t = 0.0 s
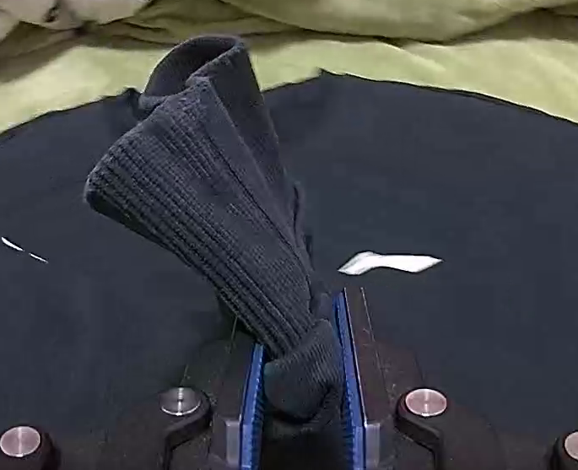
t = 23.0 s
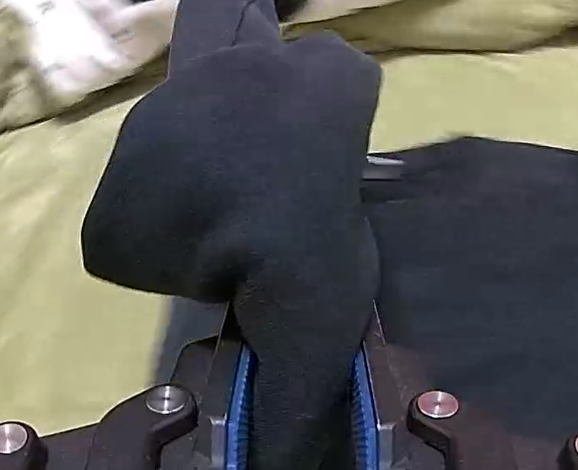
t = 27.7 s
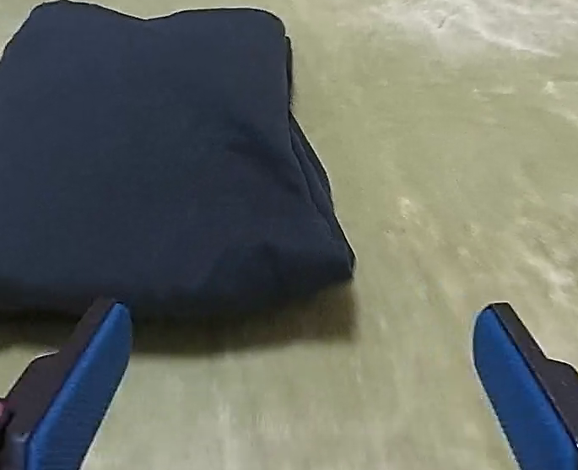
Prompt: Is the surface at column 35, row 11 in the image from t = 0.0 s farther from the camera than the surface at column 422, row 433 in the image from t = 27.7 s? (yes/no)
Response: yes

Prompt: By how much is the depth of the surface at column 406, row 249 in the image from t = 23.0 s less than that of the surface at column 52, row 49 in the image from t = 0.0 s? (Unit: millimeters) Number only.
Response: 170

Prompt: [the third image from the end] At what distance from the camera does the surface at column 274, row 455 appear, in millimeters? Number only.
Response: 201

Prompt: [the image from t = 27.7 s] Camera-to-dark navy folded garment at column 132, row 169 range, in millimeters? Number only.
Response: 292

